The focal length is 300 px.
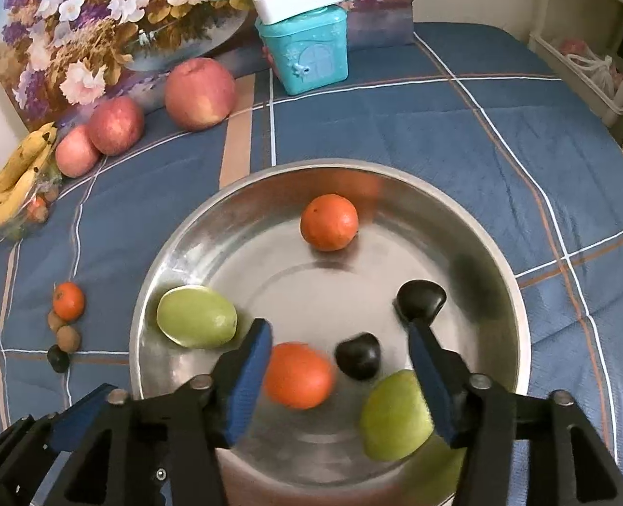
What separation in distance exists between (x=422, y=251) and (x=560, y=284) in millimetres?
108

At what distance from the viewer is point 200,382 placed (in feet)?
0.26

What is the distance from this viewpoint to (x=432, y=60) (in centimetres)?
27.1

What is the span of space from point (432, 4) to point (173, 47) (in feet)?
1.22

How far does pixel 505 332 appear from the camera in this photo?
12.9 cm

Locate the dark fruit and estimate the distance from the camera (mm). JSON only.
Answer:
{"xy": [357, 355], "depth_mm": 147}

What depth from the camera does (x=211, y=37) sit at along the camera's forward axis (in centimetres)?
26.5

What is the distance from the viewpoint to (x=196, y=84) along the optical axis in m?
0.23

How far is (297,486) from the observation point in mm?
134

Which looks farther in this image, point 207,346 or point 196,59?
point 196,59

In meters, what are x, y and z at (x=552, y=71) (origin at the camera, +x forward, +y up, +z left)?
(0.247, 0.256, -0.328)

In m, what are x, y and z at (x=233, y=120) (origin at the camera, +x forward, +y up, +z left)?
(0.269, 0.132, 0.080)

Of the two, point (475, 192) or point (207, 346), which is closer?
point (207, 346)

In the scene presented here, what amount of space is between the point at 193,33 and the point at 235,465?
1.350 feet

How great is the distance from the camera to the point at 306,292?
187 millimetres

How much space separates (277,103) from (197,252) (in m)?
0.17

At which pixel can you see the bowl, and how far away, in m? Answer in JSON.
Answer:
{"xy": [184, 235], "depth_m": 0.186}

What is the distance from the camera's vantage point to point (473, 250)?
0.495ft

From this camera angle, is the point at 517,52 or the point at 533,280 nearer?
the point at 533,280
